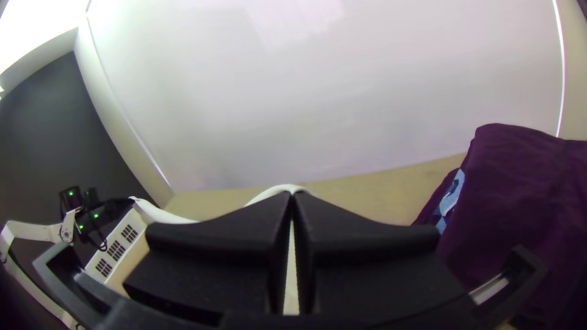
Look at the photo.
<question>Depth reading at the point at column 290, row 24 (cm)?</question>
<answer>Approximately 42.8 centimeters.</answer>
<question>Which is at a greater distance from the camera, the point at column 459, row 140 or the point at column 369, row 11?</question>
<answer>The point at column 459, row 140, it's more distant.</answer>
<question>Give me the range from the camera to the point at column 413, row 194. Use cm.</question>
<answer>It's about 33.0 centimeters away.</answer>
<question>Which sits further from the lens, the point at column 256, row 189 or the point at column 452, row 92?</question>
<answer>I'd go with the point at column 256, row 189.</answer>
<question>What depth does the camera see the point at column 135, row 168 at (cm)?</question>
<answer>That's 122.8 centimeters.</answer>
